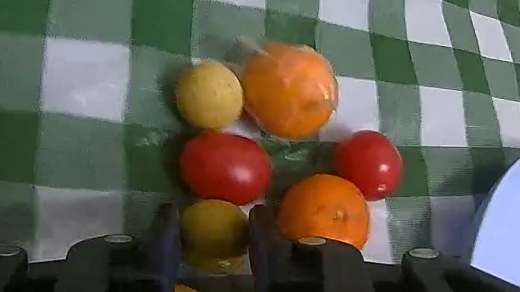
Q: True or false: from the camera, it is false that the orange fruit at x=325, y=206 is right of the small yellow fruit at x=209, y=94?
A: false
Q: With pixel x growing to the right, is the x of the small yellow fruit at x=209, y=94 minus the x of the orange fruit at x=325, y=206 positive or negative?
A: negative
